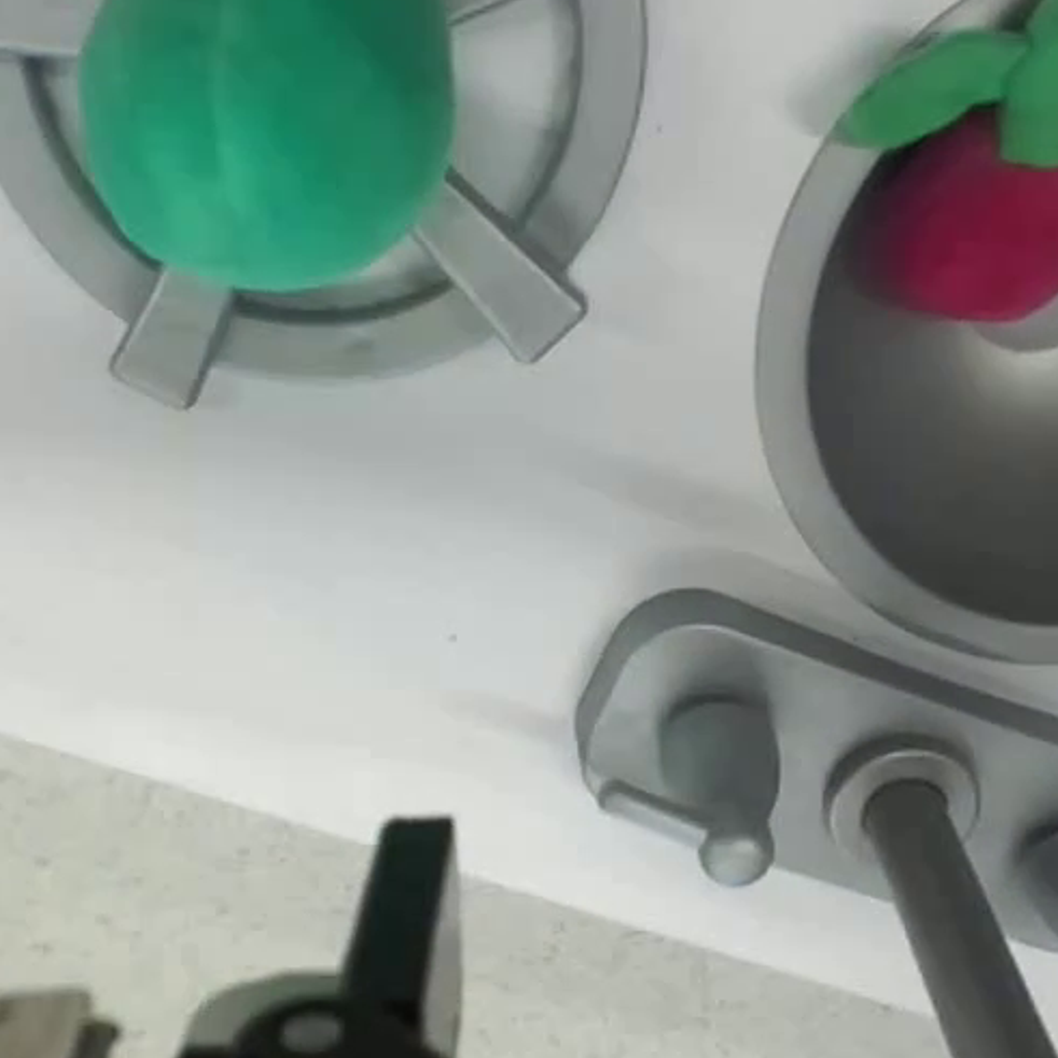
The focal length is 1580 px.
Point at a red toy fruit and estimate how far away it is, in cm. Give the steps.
Position in the image: (990, 229)
Edge pixels: (996, 110), (1033, 311)
Span in the image = √((1033 - 996)² + (311 - 110)²) = 204 px
True span ≈ 4.5 cm
Depth = focal length × true span / span in the image = 1580 × 4.5 / 204 = 34.9 cm
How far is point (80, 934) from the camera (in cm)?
97.8
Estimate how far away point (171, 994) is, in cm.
100.1
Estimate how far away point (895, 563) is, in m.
0.364
